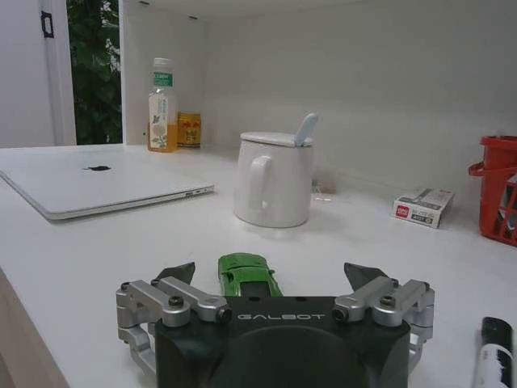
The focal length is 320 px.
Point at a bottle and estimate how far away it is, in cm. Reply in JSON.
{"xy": [162, 128], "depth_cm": 69.4}
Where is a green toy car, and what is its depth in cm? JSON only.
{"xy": [245, 272], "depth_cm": 20.0}
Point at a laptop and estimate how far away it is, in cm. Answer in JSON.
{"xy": [67, 182], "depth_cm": 39.8}
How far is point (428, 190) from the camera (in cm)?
48.1
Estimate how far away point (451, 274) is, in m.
0.27
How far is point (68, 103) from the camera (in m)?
1.85
